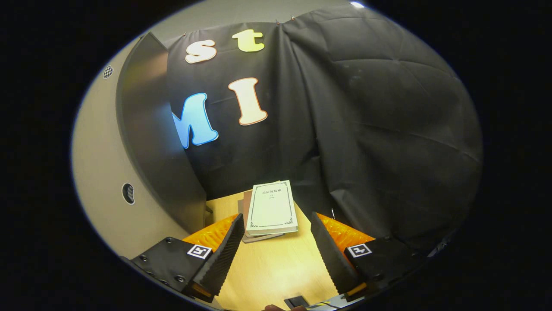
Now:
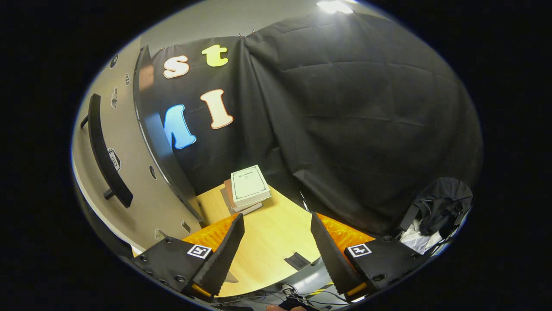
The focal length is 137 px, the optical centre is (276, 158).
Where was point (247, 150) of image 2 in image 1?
[280, 155]
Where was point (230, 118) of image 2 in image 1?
[263, 114]
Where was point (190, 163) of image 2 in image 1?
[209, 162]
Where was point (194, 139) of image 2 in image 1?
[216, 135]
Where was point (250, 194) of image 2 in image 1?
[271, 225]
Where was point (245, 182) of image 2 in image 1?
[268, 203]
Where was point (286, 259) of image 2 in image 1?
[289, 302]
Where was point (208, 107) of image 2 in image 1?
[237, 98]
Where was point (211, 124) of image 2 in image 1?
[238, 119]
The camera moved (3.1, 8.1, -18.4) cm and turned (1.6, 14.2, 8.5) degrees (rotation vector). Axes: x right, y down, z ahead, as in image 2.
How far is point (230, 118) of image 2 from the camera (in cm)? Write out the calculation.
Same point in image 1: (263, 114)
Lens distortion: too large to triangulate
Estimated depth ≈ 90.9 cm
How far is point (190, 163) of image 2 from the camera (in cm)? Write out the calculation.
Same point in image 1: (209, 162)
Lens distortion: too large to triangulate
Estimated depth ≈ 76.7 cm
